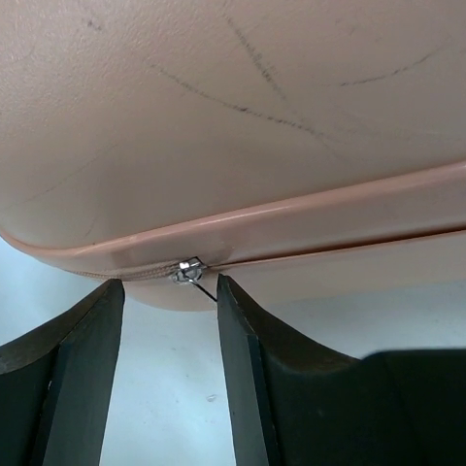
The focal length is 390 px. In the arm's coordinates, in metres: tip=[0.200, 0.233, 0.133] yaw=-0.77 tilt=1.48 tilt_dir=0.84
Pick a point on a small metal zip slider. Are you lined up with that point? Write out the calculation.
Small metal zip slider: pixel (187, 271)
Spot straight below the gripper: (258, 360)
Gap right in the picture ≈ 0.006 m (measured parallel to the ground, though from here the point appears left of the landing spot)
Gap up in the picture ≈ 0.005 m
Picture right, in the arm's axes = (cos(yaw), sin(yaw)) = (cos(-0.77), sin(-0.77)) = (0.718, -0.696)
Picture up, in the arm's axes = (-sin(yaw), cos(yaw)) = (0.696, 0.718)
Move = gap right × picture right + gap up × picture up = 0.006 × (0.718, -0.696) + 0.005 × (0.696, 0.718) = (0.008, -0.001) m
Target = tip + move = (0.200, 0.233) + (0.008, -0.001) = (0.208, 0.232) m
Length of the move = √(0.008² + (-0.001)²) = 0.008 m
Lined up (within 0.02 m)? 0.008 < 0.02, so yes
